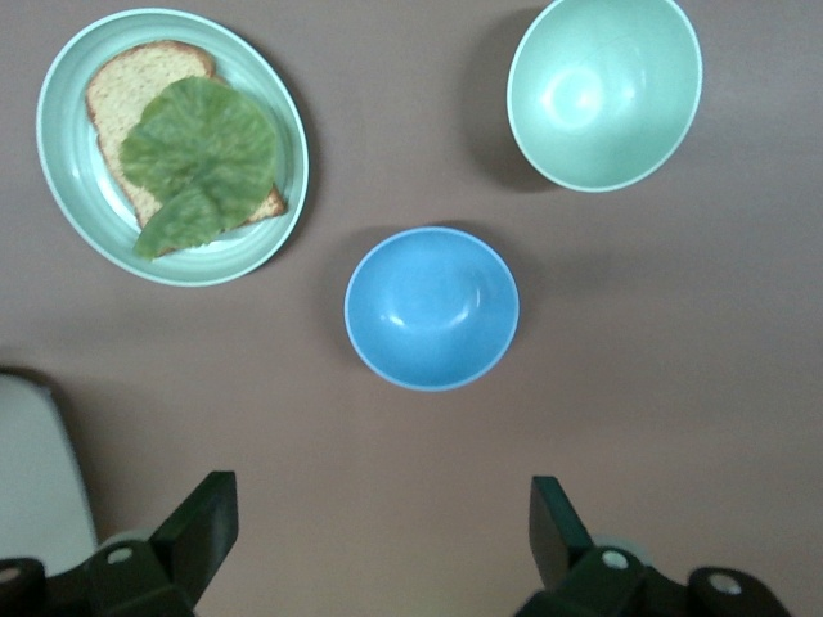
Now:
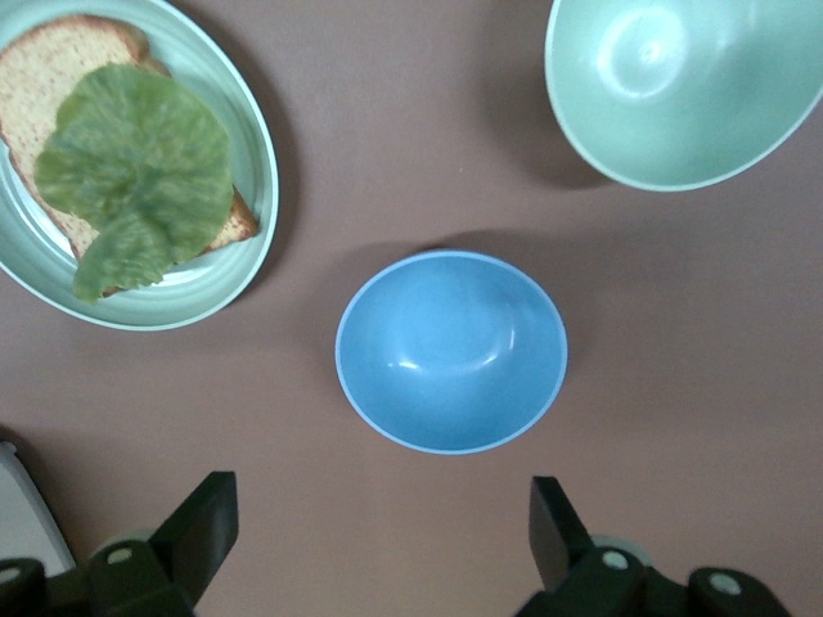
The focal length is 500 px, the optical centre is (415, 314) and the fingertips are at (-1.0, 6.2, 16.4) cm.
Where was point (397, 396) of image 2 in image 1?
[389, 346]
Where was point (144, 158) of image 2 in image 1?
[206, 148]
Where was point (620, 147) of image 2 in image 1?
[557, 160]
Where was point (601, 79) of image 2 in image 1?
[545, 113]
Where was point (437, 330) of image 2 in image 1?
[421, 294]
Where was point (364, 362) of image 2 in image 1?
[365, 317]
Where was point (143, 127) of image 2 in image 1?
[210, 125]
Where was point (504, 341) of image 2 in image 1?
[472, 304]
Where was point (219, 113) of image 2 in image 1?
[267, 118]
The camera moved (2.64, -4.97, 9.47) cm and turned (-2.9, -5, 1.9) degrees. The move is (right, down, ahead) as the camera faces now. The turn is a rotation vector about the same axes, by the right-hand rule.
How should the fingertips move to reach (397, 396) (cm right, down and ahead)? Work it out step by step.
Same point in image 1: (389, 346)
Lens distortion: small
Corrected for the turn = (389, 346) rotated by (2.9, 5, -1.9) degrees = (433, 321)
Shift in y = 321 - 396 = -75 px
Pixels from centre = 321 - 314 = 7 px
Depth = (focal length · move down - pixels from centre · move ahead) / shift = (500 · (-4.97) - 7 · 9.47) / (-75) = (-2485 - 66.29) / (-75) = -2551.29 / (-75) = 34.0 cm
Right of the camera = (x - centre x) · depth / focal length = (397 - 415) · 34.0 / 500 = -1.2 cm
Down from the camera = (y - centre y) · depth / focal length = (396 - 314) · 34.0 / 500 = 5.6 cm
From the fingertips = (right, down, depth) - fingertips = (-1.2, 5.6, 34.0) - (-1.0, 6.2, 16.4) = (-0.2, -0.6, 17.6) cm
Between the fingers? no
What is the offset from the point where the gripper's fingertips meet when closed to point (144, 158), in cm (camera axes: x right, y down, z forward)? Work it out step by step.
Same point in image 1: (206, 148)
Lens distortion: small
Corrected for the turn = (206, 148) rotated by (2.9, 5, -1.9) degrees = (247, 132)
Shift in x = 247 - 144 = 103 px
Pixels from centre = 247 - 415 = -168 px
Depth = (focal length · move right - pixels from centre · move ahead) / shift = (500 · 2.64 - (-168) · 9.47) / 103 = (1320 - (-1590.96)) / 103 = 2910.96 / 103 = 28.3 cm
Right of the camera ≈ -15.5 cm
Down from the camera ≈ -8.9 cm
From the fingertips = (right, down, depth) - fingertips = (-15.5, -8.9, 28.3) - (-1.0, 6.2, 16.4) = (-14.5, -15.1, 11.9) cm
Between the fingers? no
